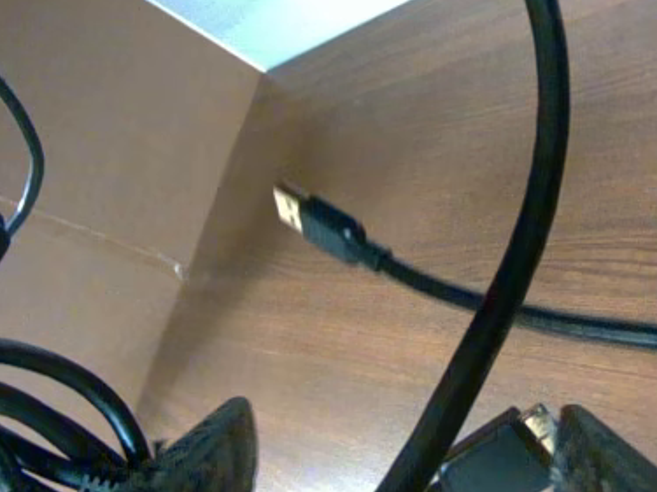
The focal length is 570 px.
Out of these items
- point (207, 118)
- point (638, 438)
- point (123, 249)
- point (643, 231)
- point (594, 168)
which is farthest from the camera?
point (207, 118)

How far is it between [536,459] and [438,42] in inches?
26.28

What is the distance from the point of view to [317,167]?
820mm

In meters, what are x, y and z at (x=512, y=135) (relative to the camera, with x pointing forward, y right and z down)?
(0.537, 0.181, -0.108)

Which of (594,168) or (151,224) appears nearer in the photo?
(594,168)

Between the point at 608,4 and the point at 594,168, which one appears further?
the point at 608,4

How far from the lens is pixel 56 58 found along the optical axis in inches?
36.86

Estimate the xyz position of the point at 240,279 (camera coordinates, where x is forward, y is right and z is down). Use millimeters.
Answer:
(877, -126, 49)

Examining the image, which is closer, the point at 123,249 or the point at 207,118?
the point at 123,249

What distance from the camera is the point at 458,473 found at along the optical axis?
0.371 feet

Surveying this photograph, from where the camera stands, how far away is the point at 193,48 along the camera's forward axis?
3.463 feet

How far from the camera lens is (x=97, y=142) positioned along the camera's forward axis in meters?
0.964

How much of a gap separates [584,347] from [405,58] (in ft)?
1.579

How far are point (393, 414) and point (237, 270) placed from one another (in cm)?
42.9

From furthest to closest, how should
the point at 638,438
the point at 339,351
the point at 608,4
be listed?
the point at 339,351 → the point at 608,4 → the point at 638,438

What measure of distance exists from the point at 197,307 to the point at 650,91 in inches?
29.26

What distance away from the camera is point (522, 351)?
0.443m

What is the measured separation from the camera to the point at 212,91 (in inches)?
42.26

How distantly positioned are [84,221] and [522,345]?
2.444ft

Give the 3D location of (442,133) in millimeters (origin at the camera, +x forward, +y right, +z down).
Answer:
(623, 128, -126)

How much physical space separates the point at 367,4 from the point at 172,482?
0.868 metres

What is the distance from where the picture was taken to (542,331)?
43.5 cm

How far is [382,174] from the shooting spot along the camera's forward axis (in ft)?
2.254
